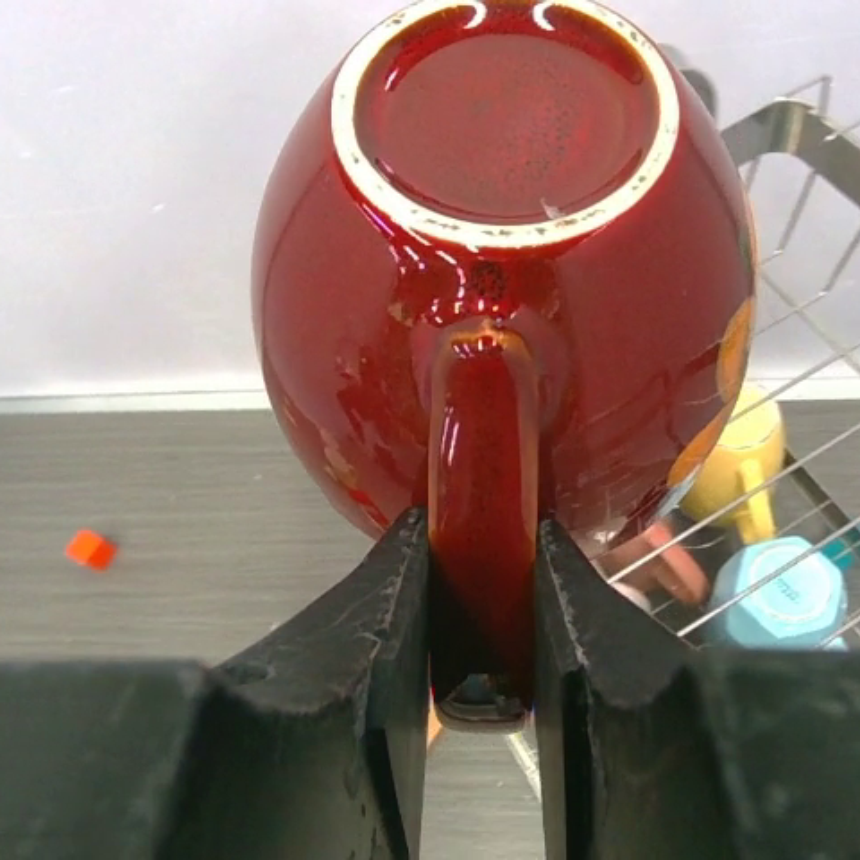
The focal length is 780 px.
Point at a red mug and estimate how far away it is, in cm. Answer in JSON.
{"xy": [504, 237], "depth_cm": 11.1}
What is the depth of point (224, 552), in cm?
68.8
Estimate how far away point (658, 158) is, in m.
0.117
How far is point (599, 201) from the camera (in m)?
0.114
